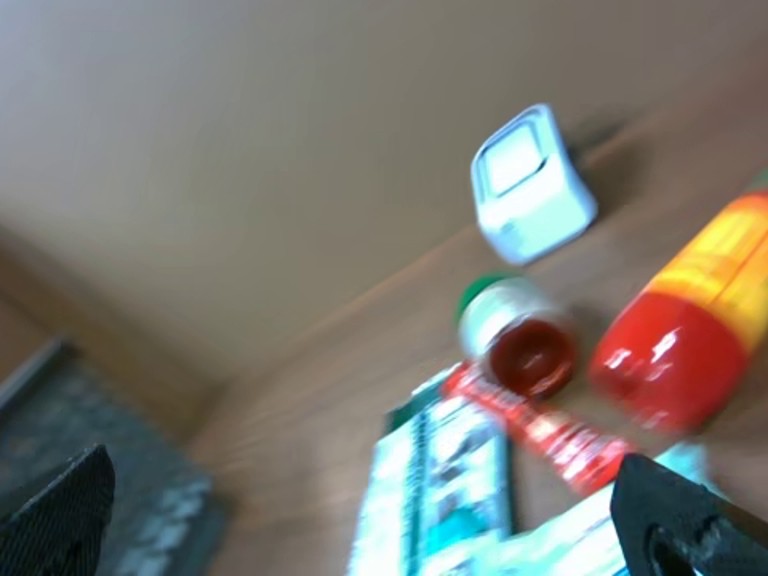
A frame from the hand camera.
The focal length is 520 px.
**Question:** When the gripper slides sideways to push the green packet at (440, 464), which side of the gripper leads, left or right, from the camera's view?
1) left
2) right
**Answer:** 2)

**Question:** Would panning the wrist camera slightly left bring the bottle at (679, 343) nearer the image centre?
1) yes
2) no
**Answer:** 2)

**Question:** In standard image coordinates, is the x value of the bottle at (679, 343) greater than half the image width?
1) yes
2) no
**Answer:** 1)

**Question:** If the gripper ignored the item closer to the image's bottom edge, which of the bottle at (679, 343) or the green packet at (440, 464) would it pick?
1) the green packet
2) the bottle
**Answer:** 2)

